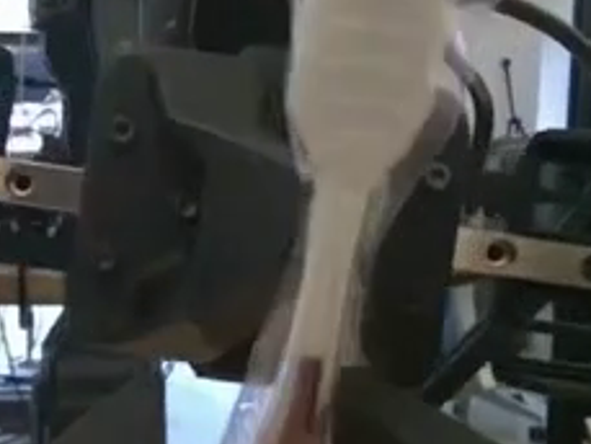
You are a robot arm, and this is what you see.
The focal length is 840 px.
The distance between the camera and pixel x=517, y=145 comes out to 20.4 centimetres.
Between pixel x=99, y=290 and pixel x=550, y=280, the one lying at greater depth is pixel x=550, y=280.
In this image, the depth of pixel x=558, y=264 is roughly 19.0 centimetres.
Pixel x=187, y=120 has a depth from the camera of 15.3 centimetres.
From the viewpoint of this photo, pixel x=274, y=440 is 10.2 centimetres away.
The depth of pixel x=99, y=303 is 15.8 centimetres.
